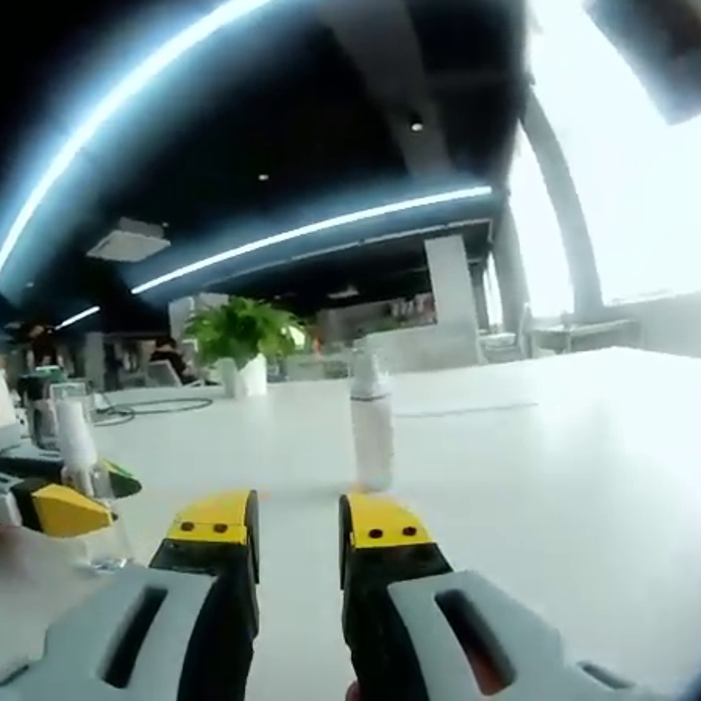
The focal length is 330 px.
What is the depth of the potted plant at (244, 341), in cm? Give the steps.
Physical size ≈ 26.0 cm
Opposite edges: (217, 363), (285, 311)
Apparent size = √((285 − 217)² + (363 − 311)²) = 86 px
Depth = focal length × physical size ÷ apparent size = 330 × 26.0 ÷ 86 = 99.8 cm
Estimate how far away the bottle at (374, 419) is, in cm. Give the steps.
Physical size ≈ 3.3 cm
Opposite edges: (351, 420), (390, 419)
Apparent size = √((390 − 351)² + (420 − 419)²) = 39 px
Depth = focal length × physical size ÷ apparent size = 330 × 3.3 ÷ 39 = 27.9 cm
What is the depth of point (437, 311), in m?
4.571
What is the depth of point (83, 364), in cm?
469.5
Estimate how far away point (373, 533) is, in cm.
8.0
